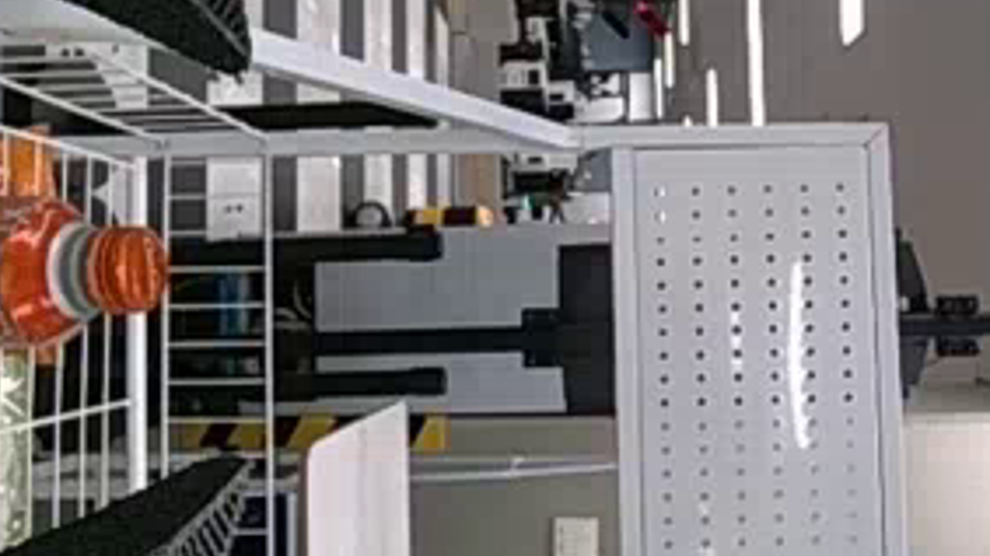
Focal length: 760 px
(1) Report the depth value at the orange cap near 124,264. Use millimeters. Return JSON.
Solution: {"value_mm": 314}
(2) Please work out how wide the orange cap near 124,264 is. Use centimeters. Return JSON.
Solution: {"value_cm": 3.1}
